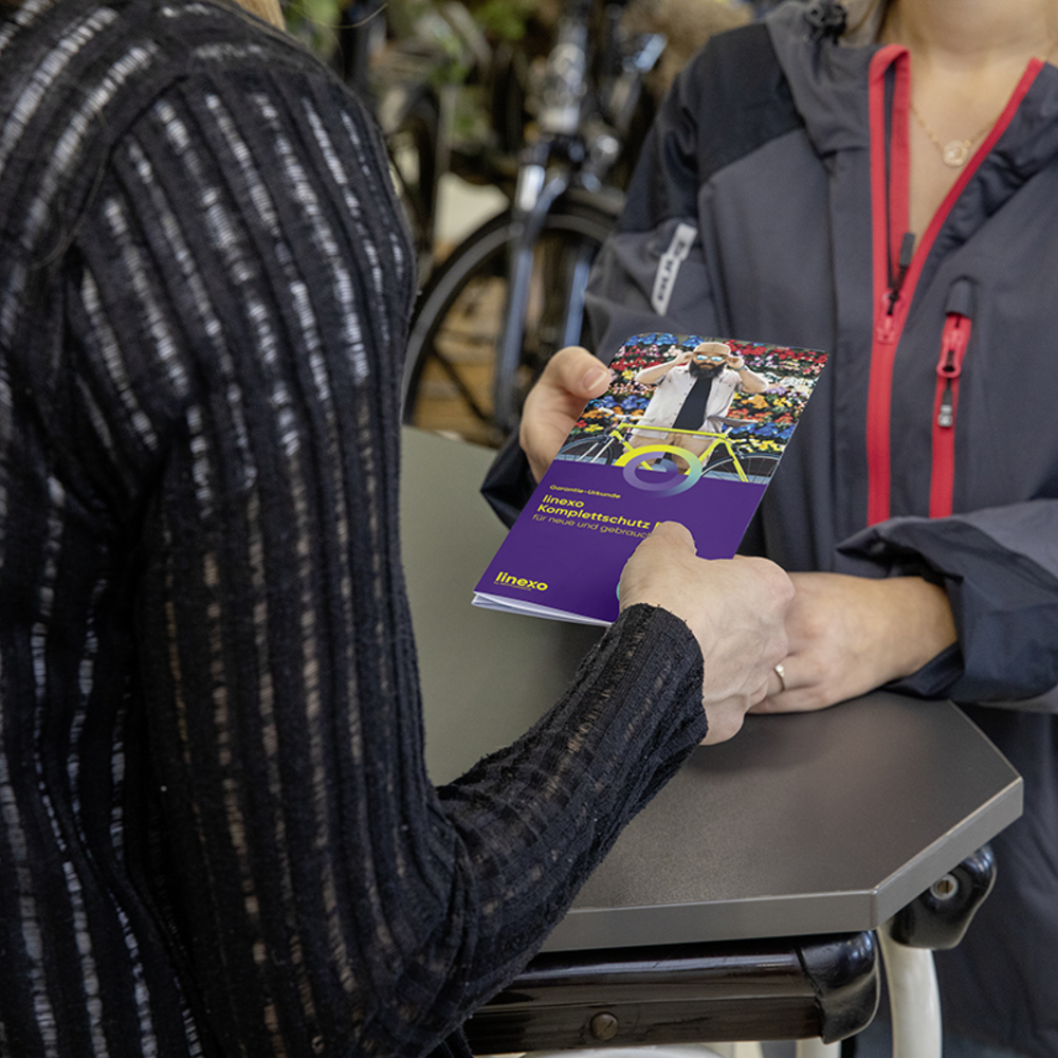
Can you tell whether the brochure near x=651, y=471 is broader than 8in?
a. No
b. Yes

a. No

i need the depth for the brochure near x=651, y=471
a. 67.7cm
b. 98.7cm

b. 98.7cm

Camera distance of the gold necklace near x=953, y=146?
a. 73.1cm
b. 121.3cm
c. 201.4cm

b. 121.3cm

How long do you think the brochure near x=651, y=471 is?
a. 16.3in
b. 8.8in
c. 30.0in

b. 8.8in

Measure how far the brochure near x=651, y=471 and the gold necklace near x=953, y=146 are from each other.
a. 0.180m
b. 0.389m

b. 0.389m

